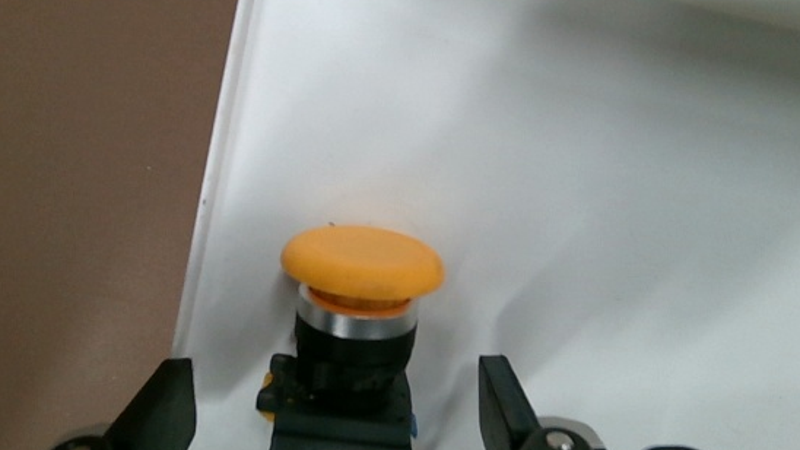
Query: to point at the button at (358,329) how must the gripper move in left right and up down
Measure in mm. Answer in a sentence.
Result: The alignment correction needed for the button at (358,329) in the tool frame is 7 mm right and 24 mm up.
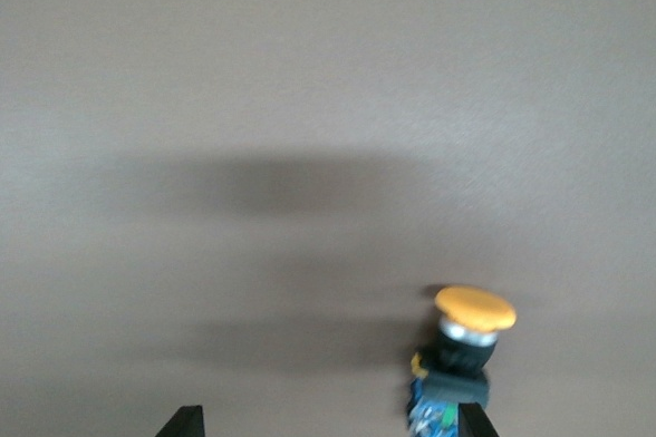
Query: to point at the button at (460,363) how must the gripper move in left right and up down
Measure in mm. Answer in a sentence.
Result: The alignment correction needed for the button at (460,363) in the tool frame is 60 mm right and 1 mm up.
